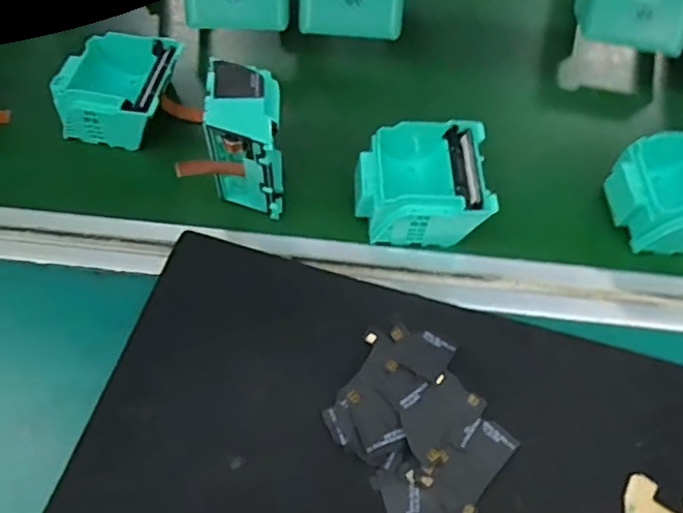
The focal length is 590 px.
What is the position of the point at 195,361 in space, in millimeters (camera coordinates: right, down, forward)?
(-78, 56, 316)

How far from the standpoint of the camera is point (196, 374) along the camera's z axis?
0.312 meters

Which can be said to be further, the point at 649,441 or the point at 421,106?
the point at 421,106

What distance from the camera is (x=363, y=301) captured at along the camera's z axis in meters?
0.340

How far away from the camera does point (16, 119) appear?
1.385ft

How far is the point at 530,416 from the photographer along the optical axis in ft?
1.014

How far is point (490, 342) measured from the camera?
32.9cm

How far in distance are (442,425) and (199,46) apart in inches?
13.50

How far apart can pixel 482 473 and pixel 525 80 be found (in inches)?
12.37

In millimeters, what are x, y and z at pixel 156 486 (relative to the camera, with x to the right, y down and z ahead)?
(-88, 109, 281)

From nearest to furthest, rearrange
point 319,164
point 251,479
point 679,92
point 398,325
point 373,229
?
point 251,479, point 398,325, point 373,229, point 319,164, point 679,92

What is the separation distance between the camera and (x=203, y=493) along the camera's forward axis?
0.928 feet

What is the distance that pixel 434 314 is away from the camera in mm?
338

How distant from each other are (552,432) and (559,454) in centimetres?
1.1

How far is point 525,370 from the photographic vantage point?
1.056 ft

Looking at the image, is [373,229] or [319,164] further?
[319,164]

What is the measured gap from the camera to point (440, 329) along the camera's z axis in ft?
1.090

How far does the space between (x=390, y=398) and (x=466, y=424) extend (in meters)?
0.041

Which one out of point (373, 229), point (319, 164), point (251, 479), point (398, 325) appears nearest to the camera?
point (251, 479)

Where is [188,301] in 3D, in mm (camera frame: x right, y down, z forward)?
(-87, 26, 336)

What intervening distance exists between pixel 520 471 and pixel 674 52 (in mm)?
354

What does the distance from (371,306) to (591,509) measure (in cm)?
14.9

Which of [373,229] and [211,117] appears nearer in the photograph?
[211,117]
